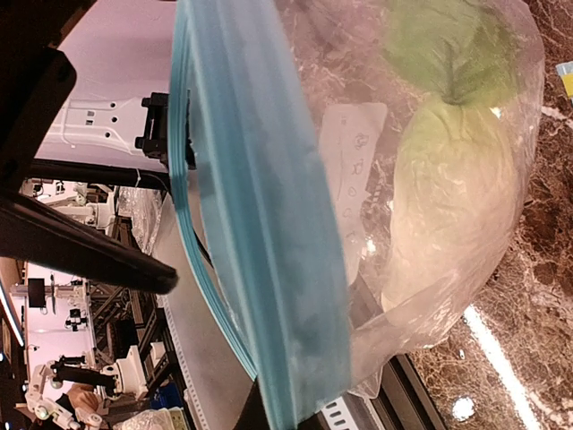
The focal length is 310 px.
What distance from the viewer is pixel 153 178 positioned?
0.630 m

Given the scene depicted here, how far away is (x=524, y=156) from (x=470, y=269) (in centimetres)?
8.6

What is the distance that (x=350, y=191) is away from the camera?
0.269 meters

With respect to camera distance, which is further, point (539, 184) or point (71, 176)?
point (71, 176)

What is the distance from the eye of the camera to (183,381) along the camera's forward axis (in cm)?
58.0

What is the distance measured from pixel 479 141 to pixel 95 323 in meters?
3.381

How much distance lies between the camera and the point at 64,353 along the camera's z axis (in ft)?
8.155

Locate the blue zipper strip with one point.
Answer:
(269, 225)

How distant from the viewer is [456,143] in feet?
0.564

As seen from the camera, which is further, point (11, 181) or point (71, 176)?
point (71, 176)

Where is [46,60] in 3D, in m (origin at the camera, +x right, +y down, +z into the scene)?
(-0.080, -0.053, 0.075)

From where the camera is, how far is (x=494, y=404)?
15.6 cm

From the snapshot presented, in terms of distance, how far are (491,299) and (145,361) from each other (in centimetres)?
89.7

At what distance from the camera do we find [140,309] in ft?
9.730

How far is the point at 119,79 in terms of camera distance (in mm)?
479

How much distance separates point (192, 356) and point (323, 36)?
0.580 metres

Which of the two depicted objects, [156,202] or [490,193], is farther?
[156,202]

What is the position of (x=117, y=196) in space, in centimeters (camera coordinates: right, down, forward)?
(-61.5, -7.2, 106.6)
